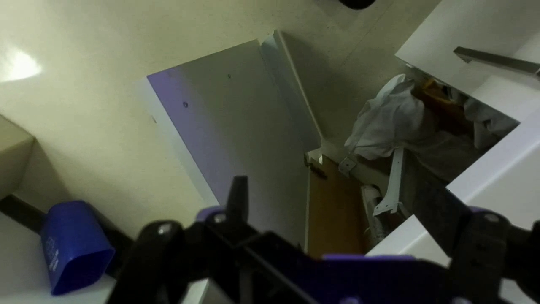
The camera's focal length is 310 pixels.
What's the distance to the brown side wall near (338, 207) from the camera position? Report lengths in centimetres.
about 103.5 cm
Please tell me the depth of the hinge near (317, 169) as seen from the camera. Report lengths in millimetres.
about 1179 mm
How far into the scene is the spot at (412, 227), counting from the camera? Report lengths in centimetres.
about 37.5 cm
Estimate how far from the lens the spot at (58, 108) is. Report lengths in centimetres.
about 138.9 cm
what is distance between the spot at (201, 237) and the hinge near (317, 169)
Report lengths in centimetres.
about 108.6 cm
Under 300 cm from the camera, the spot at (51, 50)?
yes
